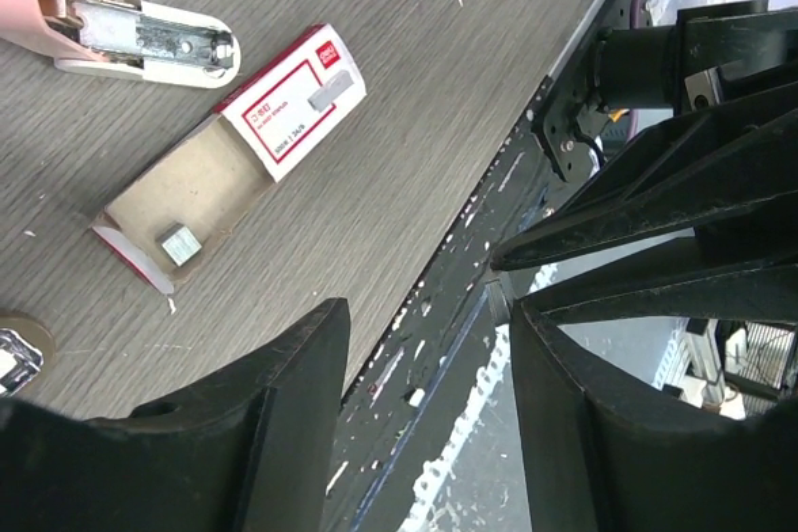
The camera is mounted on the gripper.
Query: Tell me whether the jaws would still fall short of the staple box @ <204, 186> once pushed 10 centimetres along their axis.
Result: No
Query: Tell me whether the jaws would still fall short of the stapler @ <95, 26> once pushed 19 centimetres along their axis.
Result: No
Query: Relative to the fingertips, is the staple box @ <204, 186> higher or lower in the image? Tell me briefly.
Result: The staple box @ <204, 186> is higher in the image.
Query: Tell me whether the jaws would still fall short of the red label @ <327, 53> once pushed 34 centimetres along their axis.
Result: No
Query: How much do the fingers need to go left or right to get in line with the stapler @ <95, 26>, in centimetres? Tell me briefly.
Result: Measured sideways from the fingers, the position of the stapler @ <95, 26> is 10.7 centimetres left.
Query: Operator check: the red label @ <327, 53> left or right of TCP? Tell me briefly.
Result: The side of the gripper that the red label @ <327, 53> is on is the left.
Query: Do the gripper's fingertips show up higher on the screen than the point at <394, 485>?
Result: Yes.
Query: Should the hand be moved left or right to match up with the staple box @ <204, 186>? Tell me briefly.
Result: For alignment with the staple box @ <204, 186>, the direction of travel is left.
